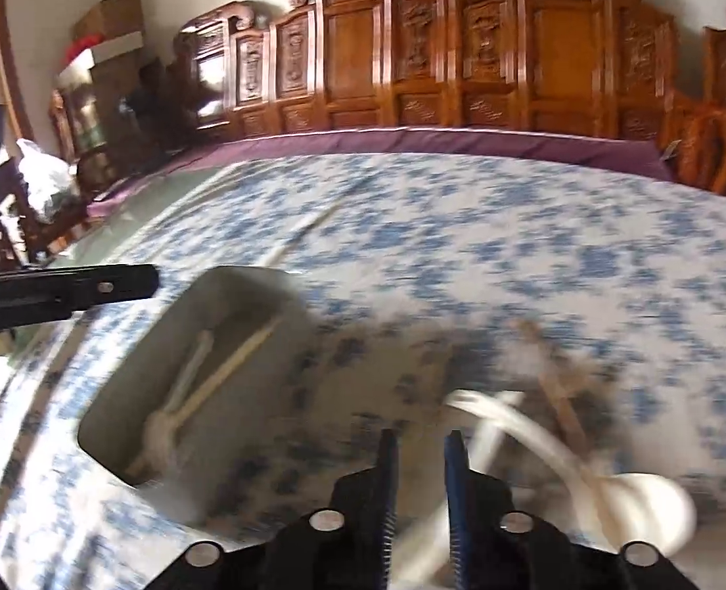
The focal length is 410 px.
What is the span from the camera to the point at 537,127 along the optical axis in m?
1.096

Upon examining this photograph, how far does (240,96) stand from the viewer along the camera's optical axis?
152.7 cm

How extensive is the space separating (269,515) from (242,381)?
0.088 meters

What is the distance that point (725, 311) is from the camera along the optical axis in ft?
0.901

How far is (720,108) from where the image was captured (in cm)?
48.7

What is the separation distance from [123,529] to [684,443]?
0.405 m

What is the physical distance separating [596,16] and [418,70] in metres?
0.604

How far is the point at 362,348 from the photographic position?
325mm

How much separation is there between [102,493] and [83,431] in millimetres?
55

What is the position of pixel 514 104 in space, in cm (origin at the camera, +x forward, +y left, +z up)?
(109.8, -44.4, 60.6)

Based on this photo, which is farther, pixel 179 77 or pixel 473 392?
pixel 179 77

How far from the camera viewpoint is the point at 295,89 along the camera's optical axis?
1410 millimetres

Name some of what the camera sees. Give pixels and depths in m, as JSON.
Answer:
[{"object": "flowery tablecloth", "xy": [621, 269], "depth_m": 0.346}]

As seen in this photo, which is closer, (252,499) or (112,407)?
(252,499)

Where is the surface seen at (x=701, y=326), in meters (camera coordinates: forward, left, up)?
(0.268, -0.299, -0.019)

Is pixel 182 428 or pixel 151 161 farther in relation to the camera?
pixel 151 161

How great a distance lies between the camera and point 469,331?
1.041ft

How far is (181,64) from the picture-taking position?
1.588 m
